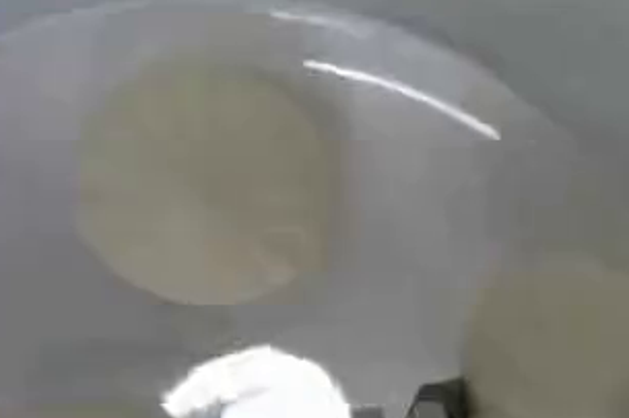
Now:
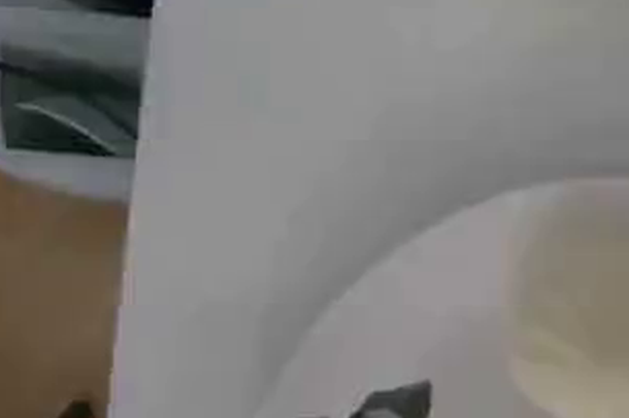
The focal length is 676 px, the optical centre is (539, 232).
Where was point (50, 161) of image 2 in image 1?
out of view
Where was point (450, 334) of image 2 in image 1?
[9, 207]
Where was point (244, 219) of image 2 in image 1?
out of view
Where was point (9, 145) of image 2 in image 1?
out of view
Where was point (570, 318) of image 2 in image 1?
[175, 177]
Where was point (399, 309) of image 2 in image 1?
out of view
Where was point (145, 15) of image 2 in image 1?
out of view
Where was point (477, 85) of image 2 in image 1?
out of view
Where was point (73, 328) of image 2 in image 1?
out of view
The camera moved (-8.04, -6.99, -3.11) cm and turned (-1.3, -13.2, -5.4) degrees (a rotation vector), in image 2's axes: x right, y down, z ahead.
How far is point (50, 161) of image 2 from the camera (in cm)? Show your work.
Same point in image 1: out of view, so can't triangulate
Estimated depth ≈ 80.9 cm
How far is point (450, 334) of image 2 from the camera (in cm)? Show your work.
Same point in image 1: (9, 207)
Lens distortion: too large to triangulate
Estimated depth ≈ 28.1 cm
